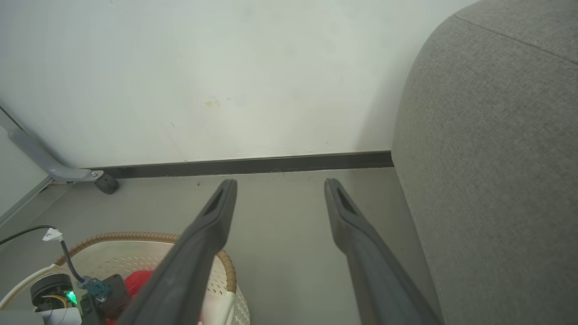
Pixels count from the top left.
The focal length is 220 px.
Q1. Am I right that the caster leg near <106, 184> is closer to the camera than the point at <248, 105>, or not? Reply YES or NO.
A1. NO

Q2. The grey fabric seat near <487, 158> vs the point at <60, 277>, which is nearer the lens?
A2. grey fabric seat near <487, 158>

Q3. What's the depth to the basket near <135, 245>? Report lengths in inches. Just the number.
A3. 13.2

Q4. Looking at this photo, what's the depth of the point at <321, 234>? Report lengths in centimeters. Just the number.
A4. 43.1

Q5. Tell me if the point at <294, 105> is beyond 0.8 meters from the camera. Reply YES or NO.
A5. NO

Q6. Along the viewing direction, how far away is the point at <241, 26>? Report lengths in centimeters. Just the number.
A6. 36.7

